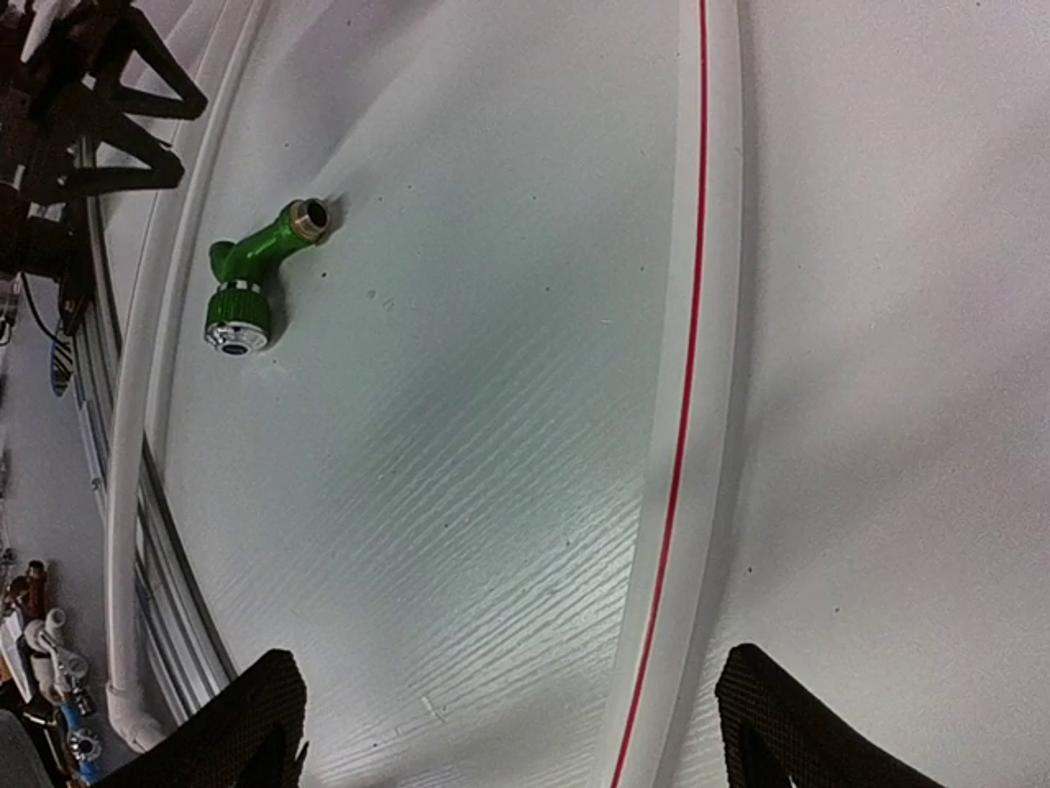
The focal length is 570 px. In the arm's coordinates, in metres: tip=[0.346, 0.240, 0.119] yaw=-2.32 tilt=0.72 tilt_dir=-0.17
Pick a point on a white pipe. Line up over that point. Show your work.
White pipe: pixel (128, 718)
Spot straight below the gripper: (657, 566)
Error right in the picture: about -0.388 m
Error up in the picture: about -0.171 m
Picture right, in the arm's axes = (cos(yaw), sin(yaw)) = (cos(-2.32), sin(-2.32)) = (-0.681, -0.732)
Picture up, in the arm's axes = (-sin(yaw), cos(yaw)) = (0.732, -0.681)
Move = error right * picture right + error up * picture up = -0.388 * (-0.681, -0.732) + (-0.171) * (0.732, -0.681) = (0.139, 0.400) m
Target = tip + move = (0.346, 0.240) + (0.139, 0.400) = (0.485, 0.640) m
Distance to move = sqrt(0.139^2 + 0.400^2) = 0.423 m
Lined up before the move (within 0.02 m)? 0.423 >= 0.02, so no
